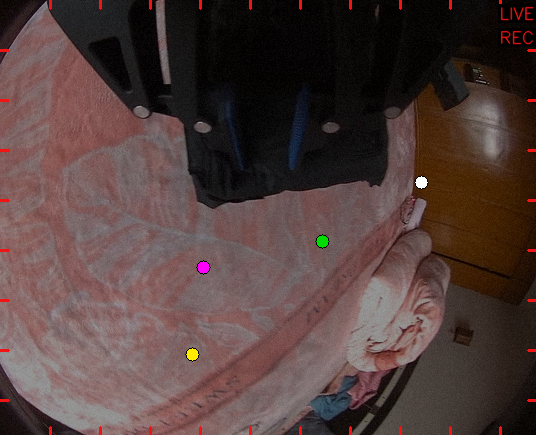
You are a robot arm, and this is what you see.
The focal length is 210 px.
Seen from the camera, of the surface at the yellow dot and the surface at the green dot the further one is the surface at the green dot.
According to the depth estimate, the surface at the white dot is 70 in from the camera.
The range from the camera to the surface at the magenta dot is 7 in.
